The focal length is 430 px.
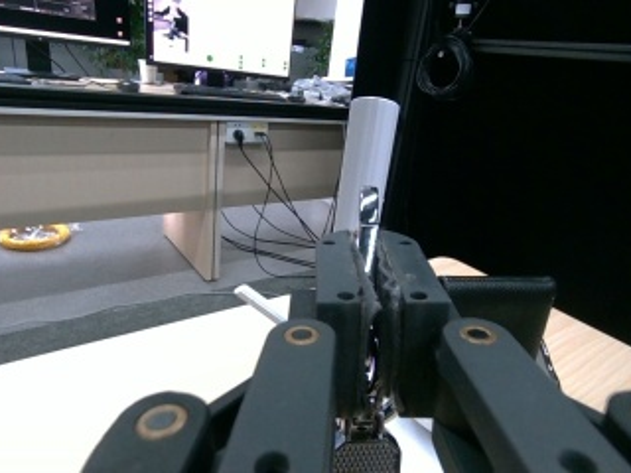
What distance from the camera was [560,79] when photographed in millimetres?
1090

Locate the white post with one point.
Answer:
(369,138)

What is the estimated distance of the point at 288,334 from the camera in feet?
0.237

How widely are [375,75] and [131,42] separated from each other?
0.976m

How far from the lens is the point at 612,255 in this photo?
1051 millimetres

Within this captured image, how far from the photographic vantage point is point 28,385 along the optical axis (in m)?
0.354

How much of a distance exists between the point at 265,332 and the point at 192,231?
151.6 cm

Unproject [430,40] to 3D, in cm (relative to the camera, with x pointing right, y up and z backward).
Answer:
(37.2, 63.2, -136.3)

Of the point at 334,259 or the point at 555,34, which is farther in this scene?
the point at 555,34

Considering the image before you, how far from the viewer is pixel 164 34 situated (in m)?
1.634

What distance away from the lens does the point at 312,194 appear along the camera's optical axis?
1.899 metres

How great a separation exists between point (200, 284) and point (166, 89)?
81.2cm

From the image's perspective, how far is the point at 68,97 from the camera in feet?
3.266

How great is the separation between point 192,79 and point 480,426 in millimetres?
1976

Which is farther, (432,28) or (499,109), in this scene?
(432,28)

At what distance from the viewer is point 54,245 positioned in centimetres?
195.5

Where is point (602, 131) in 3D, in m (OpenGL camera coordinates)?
(0.712, 0.262, -1.032)

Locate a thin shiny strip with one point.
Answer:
[367, 209]

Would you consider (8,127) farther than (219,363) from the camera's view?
Yes
